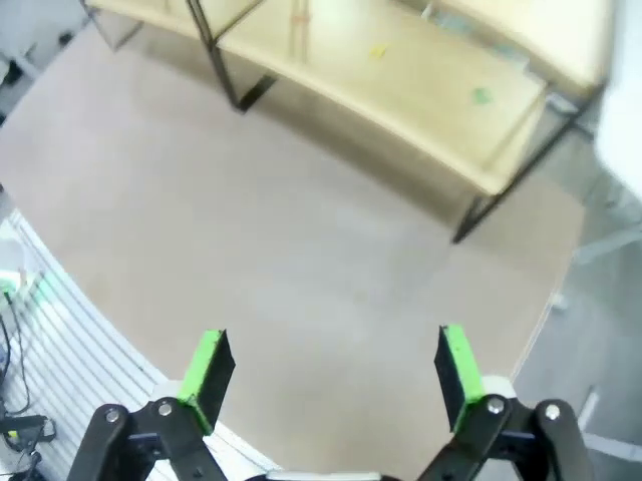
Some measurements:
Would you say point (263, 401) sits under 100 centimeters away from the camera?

Yep.

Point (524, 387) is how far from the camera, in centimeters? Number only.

120.4

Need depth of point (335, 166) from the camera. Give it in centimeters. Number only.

53.0

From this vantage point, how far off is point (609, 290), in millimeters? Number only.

1268

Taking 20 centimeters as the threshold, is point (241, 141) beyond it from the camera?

Yep.

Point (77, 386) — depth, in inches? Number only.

23.4

